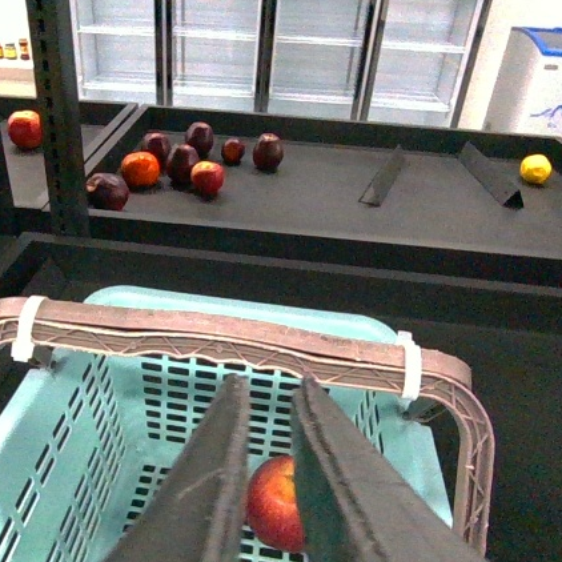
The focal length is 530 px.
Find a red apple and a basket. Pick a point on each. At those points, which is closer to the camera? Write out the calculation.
Red apple: pixel (208, 175), depth ~ 118.3 cm
Basket: pixel (89, 437), depth ~ 47.0 cm
Compare the depths: 47.0 < 118.3
Answer: basket
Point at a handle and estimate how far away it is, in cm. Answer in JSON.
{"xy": [68, 325], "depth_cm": 28.9}
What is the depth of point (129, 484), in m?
0.54
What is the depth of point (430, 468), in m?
0.35
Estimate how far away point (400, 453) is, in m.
0.38
